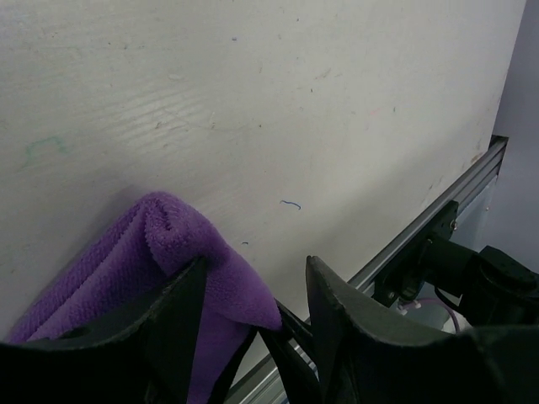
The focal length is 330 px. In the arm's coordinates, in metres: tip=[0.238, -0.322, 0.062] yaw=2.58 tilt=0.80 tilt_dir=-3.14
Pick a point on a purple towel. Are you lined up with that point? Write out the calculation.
Purple towel: pixel (162, 233)
Spot straight below the gripper: (230, 240)
Error right in the picture ≈ -0.032 m
Error up in the picture ≈ 0.014 m
Picture right, in the arm's axes = (cos(yaw), sin(yaw)) = (cos(2.58), sin(2.58)) = (-0.846, 0.533)
Picture up, in the arm's axes = (-sin(yaw), cos(yaw)) = (-0.533, -0.846)
Move = error right × picture right + error up × picture up = -0.032 × (-0.846, 0.533) + 0.014 × (-0.533, -0.846) = (0.020, -0.029) m
Target = tip + move = (0.238, -0.322) + (0.020, -0.029) = (0.258, -0.351) m
Length of the move = √(0.020² + (-0.029)²) = 0.035 m
Lined up (within 0.02 m)? 0.035 ≥ 0.02, so no
